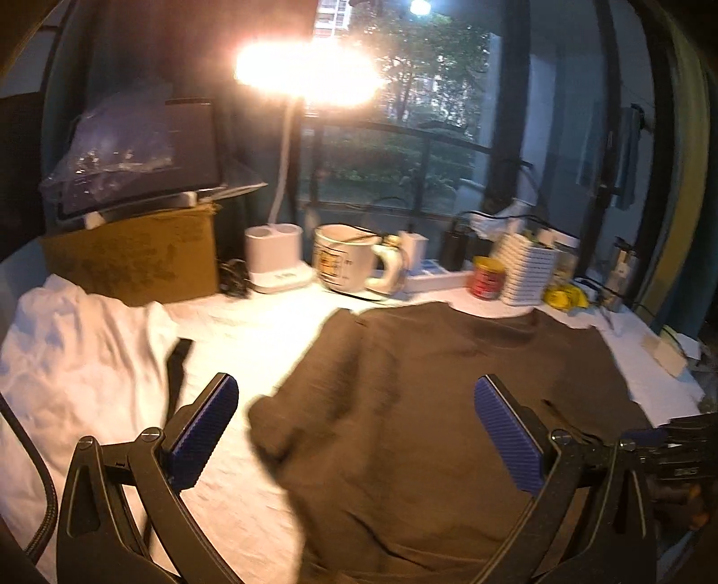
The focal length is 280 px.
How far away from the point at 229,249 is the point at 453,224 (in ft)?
1.261

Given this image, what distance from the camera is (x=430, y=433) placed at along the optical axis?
0.700 feet

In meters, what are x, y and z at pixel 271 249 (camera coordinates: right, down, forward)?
(-0.129, -0.073, 0.400)

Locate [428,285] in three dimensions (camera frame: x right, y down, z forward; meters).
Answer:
(0.118, -0.019, 0.447)

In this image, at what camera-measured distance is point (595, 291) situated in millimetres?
463

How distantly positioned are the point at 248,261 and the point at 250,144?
0.591 feet

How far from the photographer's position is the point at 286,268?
429 mm

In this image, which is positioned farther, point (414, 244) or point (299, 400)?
point (414, 244)

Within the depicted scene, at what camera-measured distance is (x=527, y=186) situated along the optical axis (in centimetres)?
51.4

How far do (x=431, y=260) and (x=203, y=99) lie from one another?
0.486m

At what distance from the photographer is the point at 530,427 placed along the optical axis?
0.066 metres

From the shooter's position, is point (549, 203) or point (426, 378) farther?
point (549, 203)

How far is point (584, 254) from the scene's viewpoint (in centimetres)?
57.2

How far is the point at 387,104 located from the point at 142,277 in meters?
0.485

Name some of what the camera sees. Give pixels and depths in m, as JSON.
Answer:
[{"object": "cardboard box", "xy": [134, 260], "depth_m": 0.263}]

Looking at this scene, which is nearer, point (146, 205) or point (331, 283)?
point (146, 205)

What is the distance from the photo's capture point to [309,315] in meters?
0.352

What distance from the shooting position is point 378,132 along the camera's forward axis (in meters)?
0.439
